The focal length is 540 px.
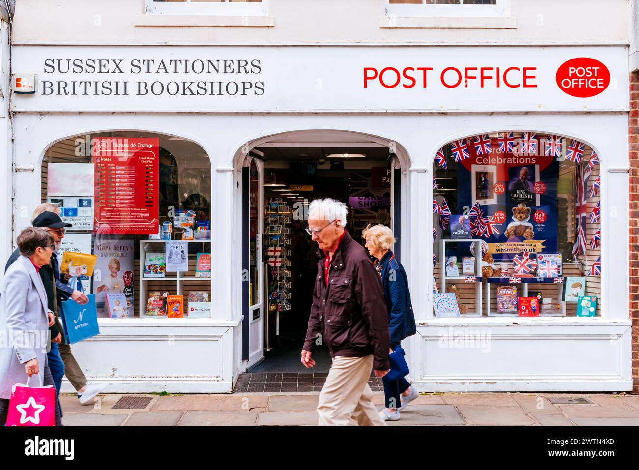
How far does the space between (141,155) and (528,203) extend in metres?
4.66

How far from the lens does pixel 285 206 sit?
8.45m

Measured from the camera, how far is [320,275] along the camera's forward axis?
13.4 feet

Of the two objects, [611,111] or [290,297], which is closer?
[611,111]

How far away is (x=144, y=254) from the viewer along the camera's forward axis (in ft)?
21.2

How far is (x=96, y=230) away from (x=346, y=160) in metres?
4.13

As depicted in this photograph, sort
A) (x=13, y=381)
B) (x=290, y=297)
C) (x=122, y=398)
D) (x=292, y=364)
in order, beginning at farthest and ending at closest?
1. (x=290, y=297)
2. (x=292, y=364)
3. (x=122, y=398)
4. (x=13, y=381)

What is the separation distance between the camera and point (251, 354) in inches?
277

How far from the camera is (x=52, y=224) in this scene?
15.3ft

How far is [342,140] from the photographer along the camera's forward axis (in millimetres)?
6824

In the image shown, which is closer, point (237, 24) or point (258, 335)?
point (237, 24)

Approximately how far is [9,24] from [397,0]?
4.44m

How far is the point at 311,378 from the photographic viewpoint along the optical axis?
6625 mm

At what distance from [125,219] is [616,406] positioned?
5.77 metres

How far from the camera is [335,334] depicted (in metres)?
3.83

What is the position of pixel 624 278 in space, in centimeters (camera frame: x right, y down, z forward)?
(348, 50, 616)

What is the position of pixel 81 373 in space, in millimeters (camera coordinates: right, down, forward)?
(-2495, 1458, 5664)

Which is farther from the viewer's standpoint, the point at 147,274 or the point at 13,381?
the point at 147,274

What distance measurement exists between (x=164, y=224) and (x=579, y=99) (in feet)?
16.5

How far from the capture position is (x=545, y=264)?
6.62 metres

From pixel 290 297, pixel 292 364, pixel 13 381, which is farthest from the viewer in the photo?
pixel 290 297

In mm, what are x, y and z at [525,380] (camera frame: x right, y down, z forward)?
(2330, 1641, 6098)

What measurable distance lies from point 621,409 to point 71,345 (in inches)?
232
